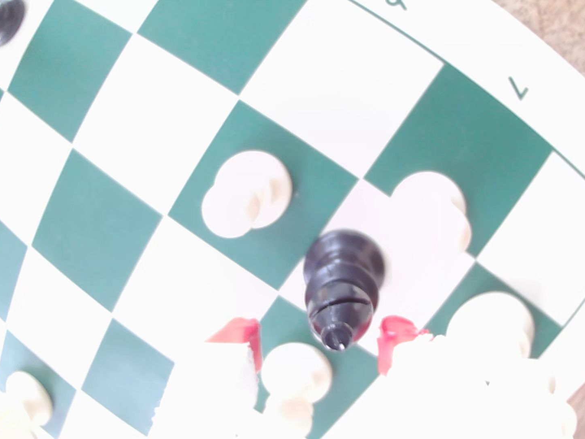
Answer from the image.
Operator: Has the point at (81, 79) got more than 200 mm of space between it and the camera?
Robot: No.
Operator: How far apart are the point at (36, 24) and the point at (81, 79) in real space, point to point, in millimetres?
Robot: 31 mm.
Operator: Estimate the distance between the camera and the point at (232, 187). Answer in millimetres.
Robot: 112 mm.
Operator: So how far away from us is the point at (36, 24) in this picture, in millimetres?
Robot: 127 mm.
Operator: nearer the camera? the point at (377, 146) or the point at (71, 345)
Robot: The point at (377, 146).
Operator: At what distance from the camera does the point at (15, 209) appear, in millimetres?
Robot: 139 mm.
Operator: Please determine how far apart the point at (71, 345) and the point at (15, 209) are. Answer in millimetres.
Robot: 49 mm.
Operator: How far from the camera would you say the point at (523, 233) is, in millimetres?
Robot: 122 mm.
